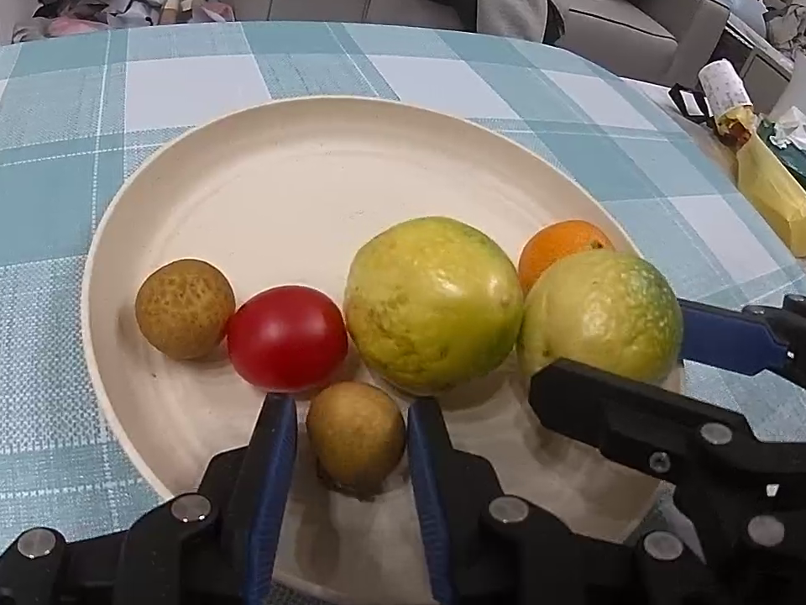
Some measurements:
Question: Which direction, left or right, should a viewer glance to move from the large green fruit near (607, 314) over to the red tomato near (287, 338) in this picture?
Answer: left

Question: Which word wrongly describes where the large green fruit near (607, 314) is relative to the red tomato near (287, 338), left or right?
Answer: left

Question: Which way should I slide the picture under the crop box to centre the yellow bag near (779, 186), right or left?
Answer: left

